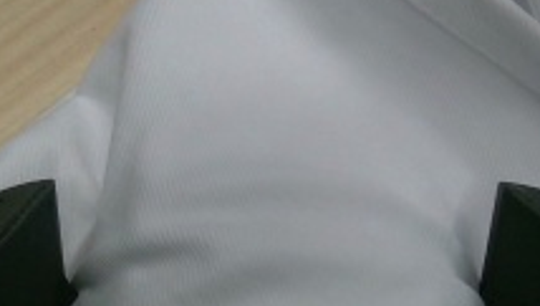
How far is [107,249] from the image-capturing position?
0.331 ft

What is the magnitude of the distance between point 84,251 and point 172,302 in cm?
2.1

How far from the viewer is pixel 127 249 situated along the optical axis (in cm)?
10.0

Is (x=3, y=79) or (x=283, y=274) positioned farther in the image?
(x=3, y=79)

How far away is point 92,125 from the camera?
12.0 centimetres

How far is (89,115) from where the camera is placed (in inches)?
4.78

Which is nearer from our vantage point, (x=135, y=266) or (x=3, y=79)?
(x=135, y=266)

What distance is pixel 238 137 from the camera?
12.2cm

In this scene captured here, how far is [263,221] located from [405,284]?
0.029m

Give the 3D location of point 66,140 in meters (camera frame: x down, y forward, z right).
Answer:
(-0.003, 0.115, -0.044)

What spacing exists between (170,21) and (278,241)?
0.066 meters

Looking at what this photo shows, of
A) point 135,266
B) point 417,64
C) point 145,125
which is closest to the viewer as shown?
point 135,266

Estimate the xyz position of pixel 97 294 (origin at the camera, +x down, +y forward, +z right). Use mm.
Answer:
(25, 95, -31)

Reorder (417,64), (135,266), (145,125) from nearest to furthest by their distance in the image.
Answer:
(135,266)
(145,125)
(417,64)

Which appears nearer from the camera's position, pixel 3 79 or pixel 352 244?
pixel 352 244

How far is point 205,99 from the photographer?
127 millimetres

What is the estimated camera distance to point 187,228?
0.102 meters

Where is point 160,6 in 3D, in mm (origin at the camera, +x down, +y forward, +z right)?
(-37, 139, -28)

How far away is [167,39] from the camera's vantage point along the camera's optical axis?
0.134m

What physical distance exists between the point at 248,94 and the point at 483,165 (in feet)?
0.185

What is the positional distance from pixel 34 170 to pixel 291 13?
8.1 centimetres

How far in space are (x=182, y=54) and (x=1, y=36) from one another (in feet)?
0.173

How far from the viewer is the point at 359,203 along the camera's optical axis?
0.376ft
